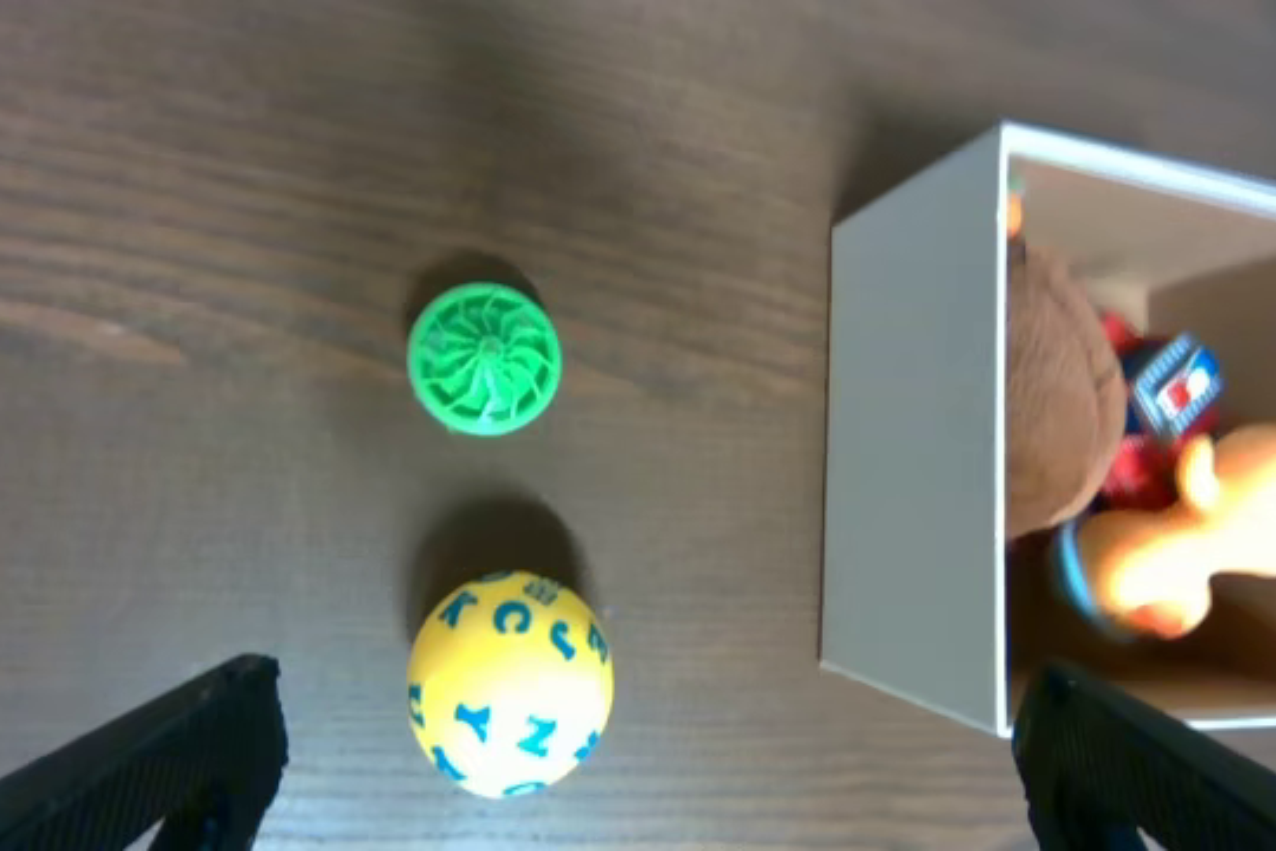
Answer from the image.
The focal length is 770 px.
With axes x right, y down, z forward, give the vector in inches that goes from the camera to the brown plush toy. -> (5.5, -0.5, 9.8)
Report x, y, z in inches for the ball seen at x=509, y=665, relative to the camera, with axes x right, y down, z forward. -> (-1.5, 2.7, 8.6)
